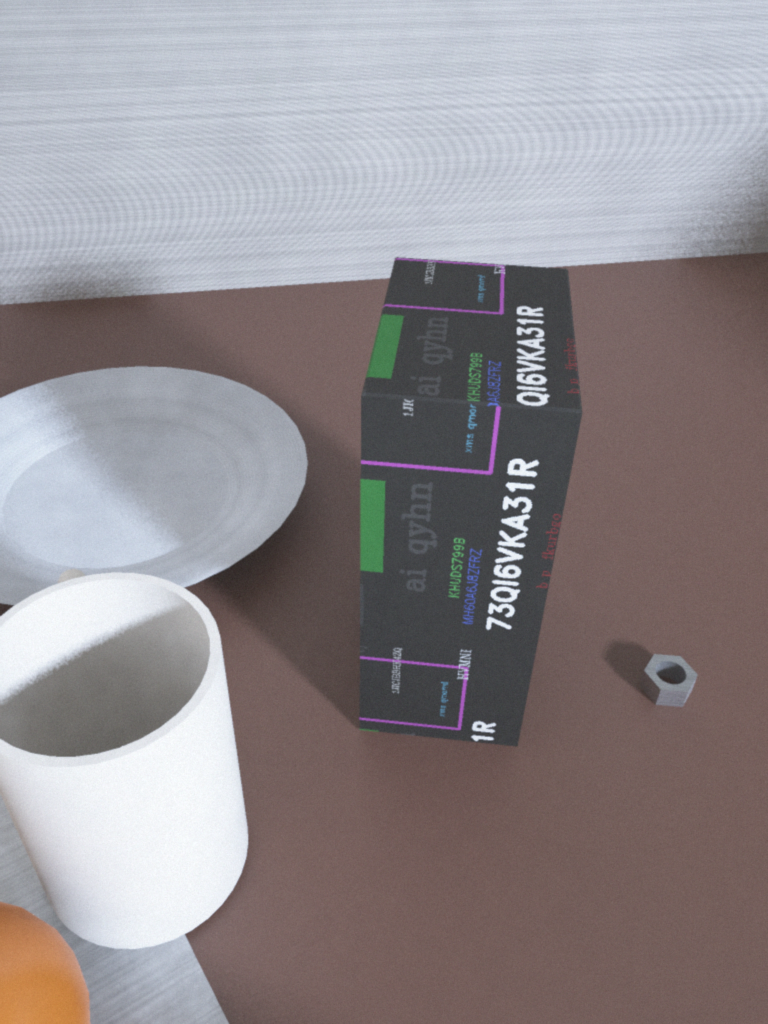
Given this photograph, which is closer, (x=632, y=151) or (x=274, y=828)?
(x=274, y=828)

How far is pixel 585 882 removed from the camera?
31.6 centimetres

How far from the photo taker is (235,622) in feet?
1.337

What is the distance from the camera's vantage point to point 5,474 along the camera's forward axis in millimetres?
477

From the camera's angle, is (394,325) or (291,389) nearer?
(394,325)

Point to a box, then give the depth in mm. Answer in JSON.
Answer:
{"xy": [462, 493], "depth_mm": 279}

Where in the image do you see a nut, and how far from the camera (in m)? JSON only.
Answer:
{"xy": [672, 671], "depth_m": 0.385}

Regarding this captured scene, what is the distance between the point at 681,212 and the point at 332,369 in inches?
12.52

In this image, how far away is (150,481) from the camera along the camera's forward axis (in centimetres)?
47.8

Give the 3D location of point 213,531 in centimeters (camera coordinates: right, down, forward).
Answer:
(-8.4, 1.0, 44.4)

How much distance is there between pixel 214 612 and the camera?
41.2cm

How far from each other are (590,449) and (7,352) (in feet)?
1.234

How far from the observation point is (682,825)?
334mm

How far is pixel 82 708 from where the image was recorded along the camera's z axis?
0.309 metres

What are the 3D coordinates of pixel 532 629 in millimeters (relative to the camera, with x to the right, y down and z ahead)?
(52, 41, 315)

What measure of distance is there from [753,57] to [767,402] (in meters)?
0.259

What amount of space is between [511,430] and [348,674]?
0.163 metres

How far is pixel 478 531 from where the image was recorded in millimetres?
289
